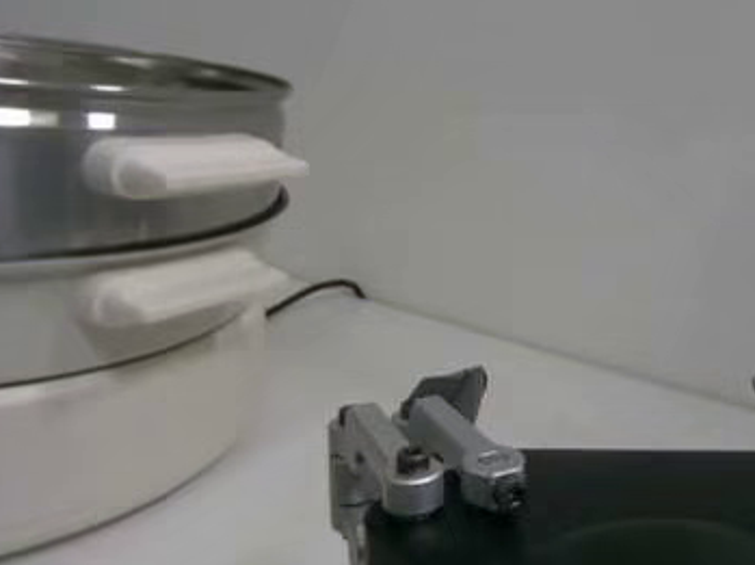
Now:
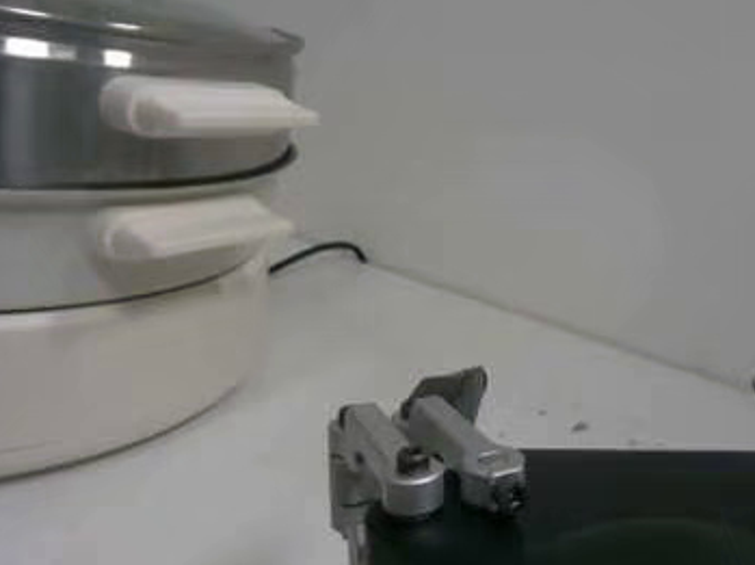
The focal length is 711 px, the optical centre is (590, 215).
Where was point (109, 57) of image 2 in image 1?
[92, 120]
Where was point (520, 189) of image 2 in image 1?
[516, 218]
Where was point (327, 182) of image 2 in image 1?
[321, 220]
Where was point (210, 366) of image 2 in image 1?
[209, 423]
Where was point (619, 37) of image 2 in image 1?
[608, 62]
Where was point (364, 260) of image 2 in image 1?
[362, 297]
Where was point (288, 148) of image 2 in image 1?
[280, 195]
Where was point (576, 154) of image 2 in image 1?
[571, 181]
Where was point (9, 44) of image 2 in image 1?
out of view
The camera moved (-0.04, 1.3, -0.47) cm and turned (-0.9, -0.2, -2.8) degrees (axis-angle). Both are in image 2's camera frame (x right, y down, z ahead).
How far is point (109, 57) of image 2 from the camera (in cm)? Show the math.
Match in image 1: (92, 120)
Lens distortion: small
With the camera's turn undone = (92, 120) rotated by (0.9, 0.2, 2.8) degrees = (100, 85)
Shift in y = 85 - 57 = 28 px
Pixels from centre = 85 - 215 = -130 px
Depth = (focal length × move down - pixels from centre × move ahead) / shift = (711 × 1.3 - (-130) × (-0.47)) / 28 = (924.3 - 61.1) / 28 = 863.2 / 28 = 30.8 cm
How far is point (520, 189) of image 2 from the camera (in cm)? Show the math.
Match in image 1: (516, 218)
Lens distortion: small
With the camera's turn undone = (516, 218) rotated by (0.9, 0.2, 2.8) degrees = (519, 203)
Shift in y = 203 - 189 = 14 px
Pixels from centre = 203 - 215 = -12 px
Depth = (focal length × move down - pixels from centre × move ahead) / shift = (711 × 1.3 - (-12) × (-0.47)) / 14 = (924.3 - 5.64) / 14 = 918.66 / 14 = 65.6 cm
